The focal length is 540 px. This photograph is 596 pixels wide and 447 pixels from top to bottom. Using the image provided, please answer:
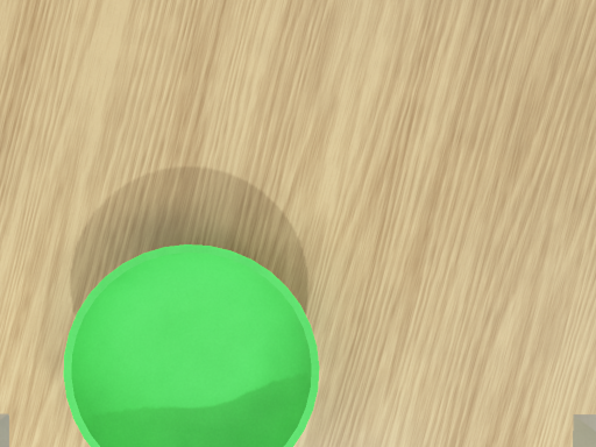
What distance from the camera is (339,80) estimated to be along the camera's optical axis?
0.23 metres

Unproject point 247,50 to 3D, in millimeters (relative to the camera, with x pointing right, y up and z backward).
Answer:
(-21, 73, -229)

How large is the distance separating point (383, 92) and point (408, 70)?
14mm

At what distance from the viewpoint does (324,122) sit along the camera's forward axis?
23.1cm

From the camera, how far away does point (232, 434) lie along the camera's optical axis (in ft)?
0.74

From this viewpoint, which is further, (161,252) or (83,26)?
(83,26)

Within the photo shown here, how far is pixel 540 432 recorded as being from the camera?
0.24m

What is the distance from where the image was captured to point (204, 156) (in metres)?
0.23

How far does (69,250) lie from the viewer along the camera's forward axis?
0.760 ft

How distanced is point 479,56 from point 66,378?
8.34 inches

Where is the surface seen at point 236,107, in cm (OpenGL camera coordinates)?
(-2.6, 4.9, -23.0)

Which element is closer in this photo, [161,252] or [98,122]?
[161,252]

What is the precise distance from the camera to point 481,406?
0.24 metres

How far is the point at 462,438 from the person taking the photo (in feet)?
0.78

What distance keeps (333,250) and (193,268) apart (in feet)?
0.20

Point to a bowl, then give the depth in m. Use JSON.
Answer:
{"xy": [191, 354], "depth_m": 0.230}

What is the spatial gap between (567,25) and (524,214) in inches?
3.24
